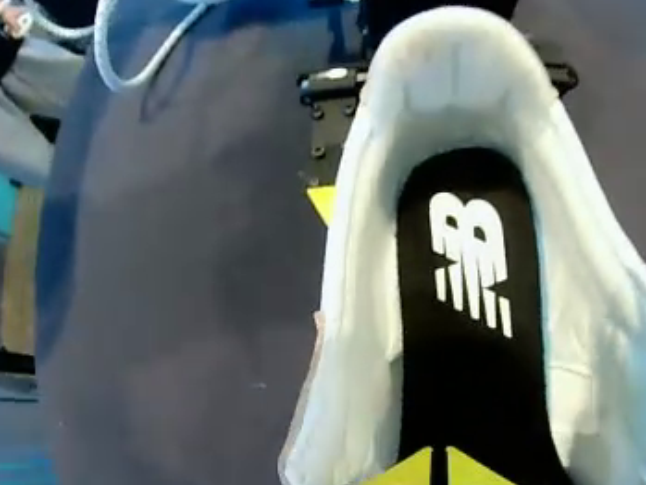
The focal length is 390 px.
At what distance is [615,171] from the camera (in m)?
0.170

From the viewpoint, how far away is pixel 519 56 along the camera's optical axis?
8.8 centimetres

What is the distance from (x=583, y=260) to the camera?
9.9cm

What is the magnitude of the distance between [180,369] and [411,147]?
174 mm

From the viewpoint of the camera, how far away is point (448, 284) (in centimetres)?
14.4

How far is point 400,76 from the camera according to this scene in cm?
10.0

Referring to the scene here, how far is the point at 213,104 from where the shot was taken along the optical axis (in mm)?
272

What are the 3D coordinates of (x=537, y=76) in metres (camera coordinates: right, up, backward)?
(0.055, 0.049, -0.091)

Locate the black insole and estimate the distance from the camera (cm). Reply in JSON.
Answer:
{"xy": [461, 341], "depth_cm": 13.6}

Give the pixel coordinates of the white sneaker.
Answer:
(637, 380)

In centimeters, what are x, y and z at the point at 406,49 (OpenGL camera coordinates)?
(1.8, 5.1, -9.2)

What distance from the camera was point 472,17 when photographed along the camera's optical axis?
8.3cm

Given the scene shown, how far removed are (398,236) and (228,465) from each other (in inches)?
5.97

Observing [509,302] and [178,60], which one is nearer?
[509,302]

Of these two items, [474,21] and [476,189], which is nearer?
[474,21]

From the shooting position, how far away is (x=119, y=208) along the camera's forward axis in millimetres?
272

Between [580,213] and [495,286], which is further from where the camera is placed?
[495,286]

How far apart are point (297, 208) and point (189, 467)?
161 millimetres
